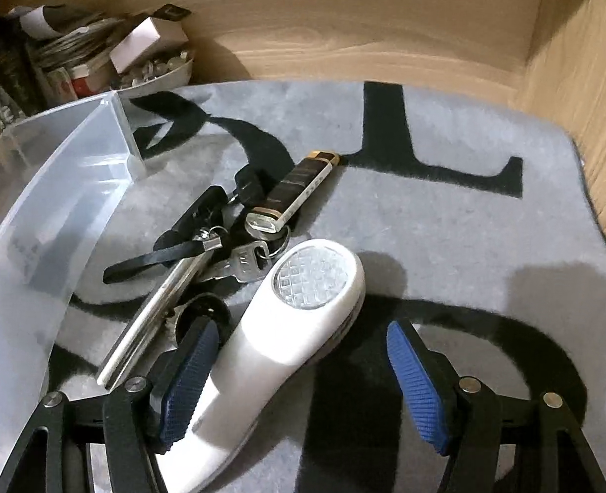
The picture puts pixel (415, 246) at a depth of 17.3 cm.
Relative to pixel (234, 388), pixel (493, 99) is further back by 21.4 cm.
The depth of pixel (526, 390) is 11.2 cm.
The range from the camera to pixel (303, 95) is 28.4 cm.
